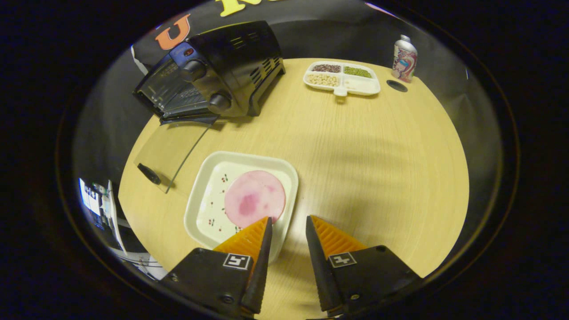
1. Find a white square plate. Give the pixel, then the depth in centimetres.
(213, 186), 18.5 centimeters
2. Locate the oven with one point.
(218, 71)
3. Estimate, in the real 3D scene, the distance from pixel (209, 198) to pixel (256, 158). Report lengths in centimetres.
Estimated: 9.8 centimeters.
